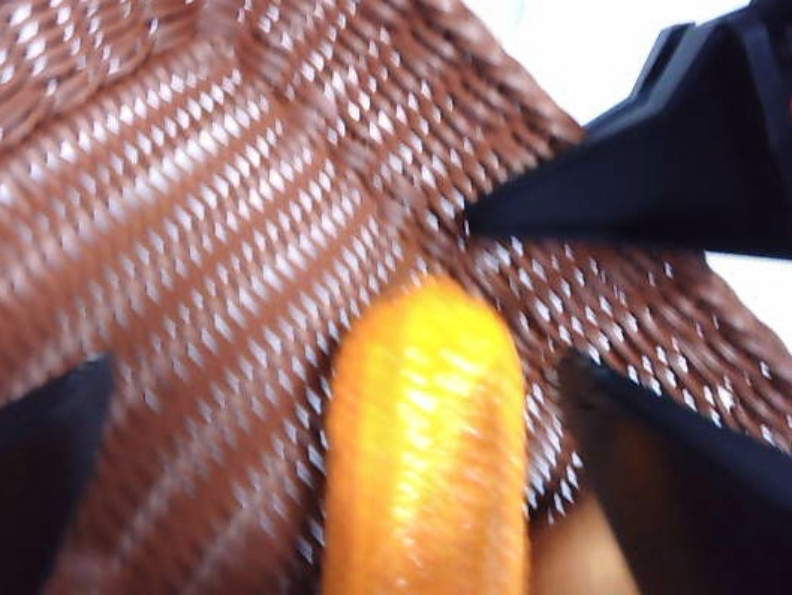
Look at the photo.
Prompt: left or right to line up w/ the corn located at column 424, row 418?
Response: Right.

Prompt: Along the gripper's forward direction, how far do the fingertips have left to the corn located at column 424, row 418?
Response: About 3.5 centimeters.

